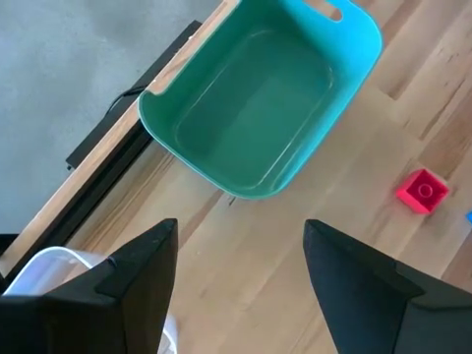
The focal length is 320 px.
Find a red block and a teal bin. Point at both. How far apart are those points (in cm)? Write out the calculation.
Red block: at (422, 192), depth ≈ 31.5 cm
Teal bin: at (242, 116), depth ≈ 33.9 cm
Gap across the image ≈ 19.5 cm
Depth gap = 33.9 - 31.5 = 2.4 cm
Straight-line distance = sqrt(gap across the image^2 + depth gap^2) = sqrt(19.5^2 + 2.4^2) = 19.6 cm
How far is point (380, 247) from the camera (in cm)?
31.7
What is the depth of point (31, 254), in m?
0.31
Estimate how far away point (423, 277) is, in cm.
6.7
